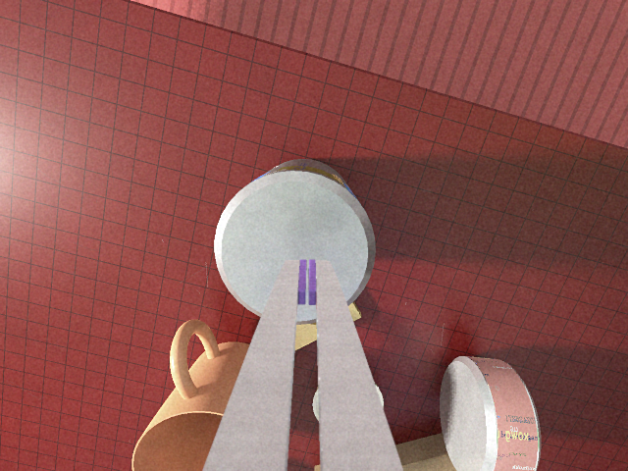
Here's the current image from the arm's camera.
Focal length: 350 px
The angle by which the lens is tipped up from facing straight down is 15°.
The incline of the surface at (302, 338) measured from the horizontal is 0°.
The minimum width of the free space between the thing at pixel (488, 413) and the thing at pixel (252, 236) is 125 mm.
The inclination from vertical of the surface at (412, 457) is 1°.
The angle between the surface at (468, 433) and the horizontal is 90°.
